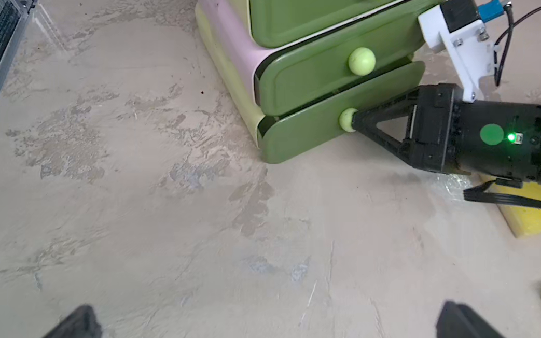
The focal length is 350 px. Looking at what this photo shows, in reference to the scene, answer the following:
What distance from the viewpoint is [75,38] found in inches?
19.48

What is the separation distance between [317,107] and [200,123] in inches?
6.13

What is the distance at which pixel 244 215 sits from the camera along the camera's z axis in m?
0.368

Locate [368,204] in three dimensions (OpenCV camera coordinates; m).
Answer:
(0.101, 0.033, 0.367)

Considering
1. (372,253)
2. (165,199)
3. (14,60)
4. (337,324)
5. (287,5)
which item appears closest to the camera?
(287,5)

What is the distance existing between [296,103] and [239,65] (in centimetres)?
6.1

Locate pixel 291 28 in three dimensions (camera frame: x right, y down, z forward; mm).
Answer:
(15, -96, 244)

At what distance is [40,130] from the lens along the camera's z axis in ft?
1.395

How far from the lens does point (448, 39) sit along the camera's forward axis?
281mm

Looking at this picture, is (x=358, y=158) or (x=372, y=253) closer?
(x=372, y=253)

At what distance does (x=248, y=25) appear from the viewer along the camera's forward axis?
23.5cm

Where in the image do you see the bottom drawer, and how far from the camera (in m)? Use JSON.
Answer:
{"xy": [305, 138], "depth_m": 0.374}

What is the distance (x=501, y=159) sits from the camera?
0.848 feet

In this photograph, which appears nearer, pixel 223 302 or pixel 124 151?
pixel 223 302

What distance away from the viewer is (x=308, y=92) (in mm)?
311

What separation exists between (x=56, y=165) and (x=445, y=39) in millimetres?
421

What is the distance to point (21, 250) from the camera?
0.361 m

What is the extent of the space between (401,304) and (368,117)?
162mm
